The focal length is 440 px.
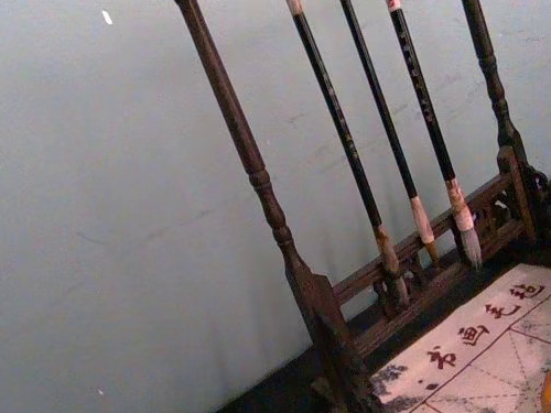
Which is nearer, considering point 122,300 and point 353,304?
point 122,300

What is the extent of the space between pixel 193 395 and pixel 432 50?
0.415m

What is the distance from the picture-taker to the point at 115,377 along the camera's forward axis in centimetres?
36.1

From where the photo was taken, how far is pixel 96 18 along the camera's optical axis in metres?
0.319

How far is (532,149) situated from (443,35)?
0.602 feet

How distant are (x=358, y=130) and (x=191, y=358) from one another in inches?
10.52

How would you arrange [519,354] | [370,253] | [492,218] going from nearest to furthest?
[519,354] → [492,218] → [370,253]

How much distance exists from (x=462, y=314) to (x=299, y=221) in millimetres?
157

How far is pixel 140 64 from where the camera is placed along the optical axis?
33.6 cm

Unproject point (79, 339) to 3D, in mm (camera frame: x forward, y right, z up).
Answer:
(346, -161, -110)

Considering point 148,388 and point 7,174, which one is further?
point 148,388

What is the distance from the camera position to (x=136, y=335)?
1.190ft

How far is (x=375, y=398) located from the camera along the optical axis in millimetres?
250

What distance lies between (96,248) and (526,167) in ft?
1.140

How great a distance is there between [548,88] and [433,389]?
42.0cm

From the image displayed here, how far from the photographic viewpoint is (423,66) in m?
0.456

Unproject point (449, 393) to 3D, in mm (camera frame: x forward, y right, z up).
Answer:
(281, 109, -118)

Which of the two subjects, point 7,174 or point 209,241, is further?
point 209,241

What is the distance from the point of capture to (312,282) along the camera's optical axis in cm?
24.4

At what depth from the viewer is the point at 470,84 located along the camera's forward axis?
1.591ft

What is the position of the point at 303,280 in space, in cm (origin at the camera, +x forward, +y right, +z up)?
(24.2, 1.5, -4.1)

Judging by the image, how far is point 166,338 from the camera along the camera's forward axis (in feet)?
1.226

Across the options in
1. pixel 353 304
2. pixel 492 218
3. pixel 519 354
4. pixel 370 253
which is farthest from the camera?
pixel 370 253
